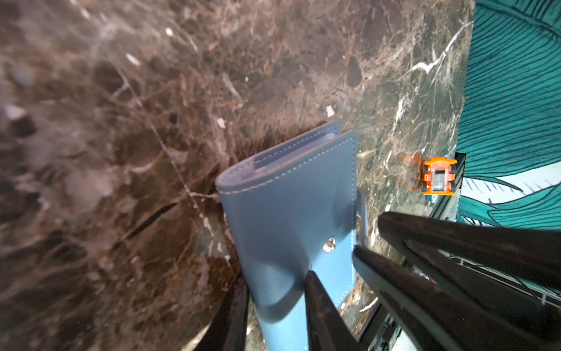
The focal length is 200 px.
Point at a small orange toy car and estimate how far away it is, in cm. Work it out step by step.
Pixel: (439, 177)
Edges: (438, 194), (440, 157)
Size in pixels = sqrt((440 - 438)^2 + (194 - 157)^2) = 37 px
Actual size: about 4.4 cm
Distance = focal length * actual size / size in pixels = 200 * 4.4 / 37 = 23.8 cm
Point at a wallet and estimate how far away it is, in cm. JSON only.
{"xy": [287, 193], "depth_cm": 7.6}
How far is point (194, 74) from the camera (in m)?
0.07
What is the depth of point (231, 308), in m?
0.07
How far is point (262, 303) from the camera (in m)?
0.09
